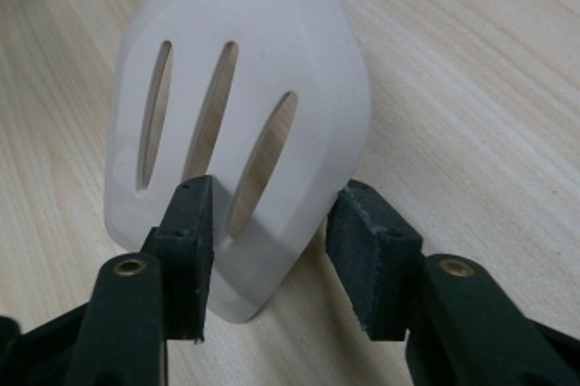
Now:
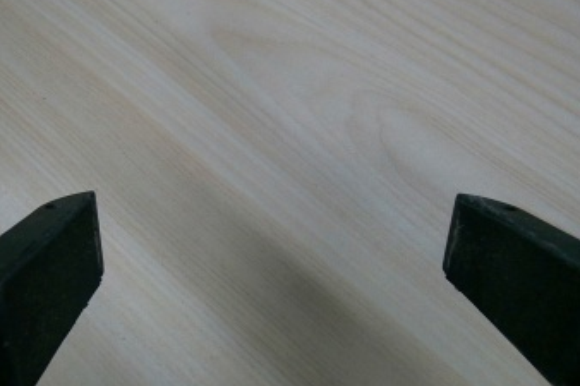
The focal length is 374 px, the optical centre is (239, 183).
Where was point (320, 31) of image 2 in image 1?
out of view
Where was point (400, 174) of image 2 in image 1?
out of view
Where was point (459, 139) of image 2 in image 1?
out of view
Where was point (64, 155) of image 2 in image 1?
out of view
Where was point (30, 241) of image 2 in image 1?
on the gripper
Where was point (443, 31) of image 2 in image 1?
out of view
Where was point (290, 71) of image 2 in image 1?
out of view
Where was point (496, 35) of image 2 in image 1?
out of view
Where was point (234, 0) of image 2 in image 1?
out of view
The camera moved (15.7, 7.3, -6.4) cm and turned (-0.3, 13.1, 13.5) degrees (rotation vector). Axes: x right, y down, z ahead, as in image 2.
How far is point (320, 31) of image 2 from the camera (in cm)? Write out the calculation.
In image 1: out of view, so can't triangulate
Depth by eye ~ 17.7 cm
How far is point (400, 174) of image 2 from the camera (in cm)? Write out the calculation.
In image 1: out of view, so can't triangulate
Depth by eye ~ 15.8 cm
